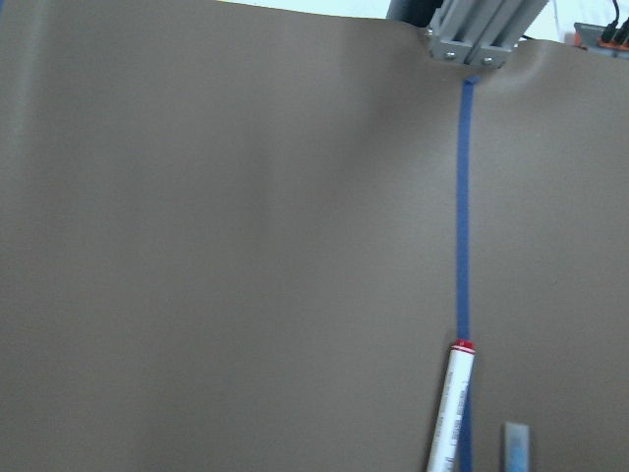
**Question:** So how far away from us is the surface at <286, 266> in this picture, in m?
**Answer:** 0.357 m

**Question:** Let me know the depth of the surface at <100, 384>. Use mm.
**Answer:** 333 mm

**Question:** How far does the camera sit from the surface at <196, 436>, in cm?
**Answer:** 32.9 cm

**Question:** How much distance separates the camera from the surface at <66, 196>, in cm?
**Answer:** 35.8 cm

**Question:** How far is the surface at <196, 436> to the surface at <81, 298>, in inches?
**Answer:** 5.3 in

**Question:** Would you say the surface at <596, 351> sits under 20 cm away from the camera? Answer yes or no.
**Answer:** no

